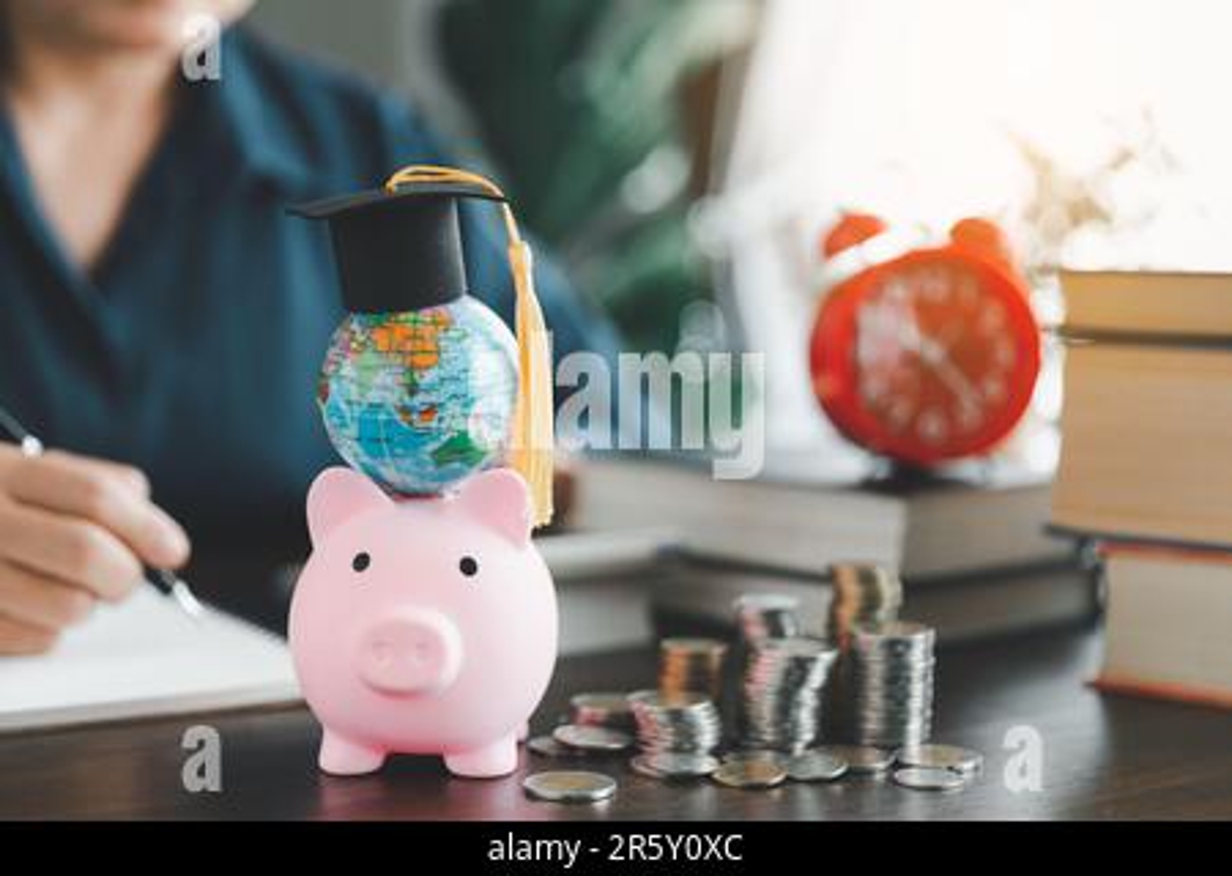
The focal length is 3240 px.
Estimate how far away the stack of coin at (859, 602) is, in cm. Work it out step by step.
Opposite edges: (844, 561), (844, 654)
Physical size ≈ 3.1 cm
Size in pixels = 654 - 561 = 93 px
Distance from the camera = focal length * physical size / size in pixels = 3240 * 3.1 / 93 = 108.0 cm
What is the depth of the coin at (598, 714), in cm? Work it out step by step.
Opposite edges: (571, 712), (631, 712)
Physical size ≈ 2.0 cm
Size in pixels = 631 - 571 = 60 px
Distance from the camera = focal length * physical size / size in pixels = 3240 * 2.0 / 60 = 108.0 cm
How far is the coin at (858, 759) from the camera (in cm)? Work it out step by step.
Opposite edges: (820, 751), (896, 758)
Physical size ≈ 2.4 cm
Size in pixels = sqrt((896 - 820)^2 + (758 - 751)^2) = 76 px
Distance from the camera = focal length * physical size / size in pixels = 3240 * 2.4 / 76 = 102.3 cm
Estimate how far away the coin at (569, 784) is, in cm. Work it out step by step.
Opposite edges: (522, 786), (617, 786)
Physical size ≈ 2.8 cm
Size in pixels = 617 - 522 = 95 px
Distance from the camera = focal length * physical size / size in pixels = 3240 * 2.8 / 95 = 95.5 cm
